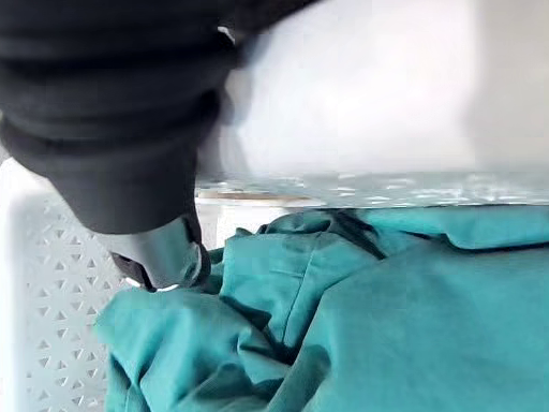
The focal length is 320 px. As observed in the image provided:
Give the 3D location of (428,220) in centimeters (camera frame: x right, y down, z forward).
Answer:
(5.2, 0.5, 11.1)

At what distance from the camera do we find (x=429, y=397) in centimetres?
8.3

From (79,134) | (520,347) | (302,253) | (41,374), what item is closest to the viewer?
(79,134)

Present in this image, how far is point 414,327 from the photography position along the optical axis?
9.2 centimetres

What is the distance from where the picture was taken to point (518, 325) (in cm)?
8.7

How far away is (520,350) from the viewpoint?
0.09m

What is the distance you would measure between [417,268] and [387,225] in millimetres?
24

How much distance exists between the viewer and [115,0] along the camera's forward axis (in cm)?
4.0

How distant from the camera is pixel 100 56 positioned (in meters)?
0.04

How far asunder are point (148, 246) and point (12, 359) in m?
0.15

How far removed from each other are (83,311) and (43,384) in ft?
0.13

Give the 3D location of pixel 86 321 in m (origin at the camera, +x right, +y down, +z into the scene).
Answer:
(-0.107, 0.066, 0.180)

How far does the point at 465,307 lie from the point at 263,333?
6.4 centimetres

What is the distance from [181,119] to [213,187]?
4.0cm

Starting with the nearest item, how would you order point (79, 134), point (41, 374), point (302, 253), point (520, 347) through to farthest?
point (79, 134) < point (520, 347) < point (302, 253) < point (41, 374)

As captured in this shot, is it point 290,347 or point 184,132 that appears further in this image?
point 290,347

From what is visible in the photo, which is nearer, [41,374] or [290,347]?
[290,347]

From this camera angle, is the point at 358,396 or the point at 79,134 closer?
the point at 79,134

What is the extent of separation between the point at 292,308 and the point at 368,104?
0.266ft

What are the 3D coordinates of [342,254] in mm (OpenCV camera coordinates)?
(24, 17, 114)

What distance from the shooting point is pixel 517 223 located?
0.10 meters

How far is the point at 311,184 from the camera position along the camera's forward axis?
7.8cm

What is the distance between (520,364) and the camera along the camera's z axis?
0.08 meters
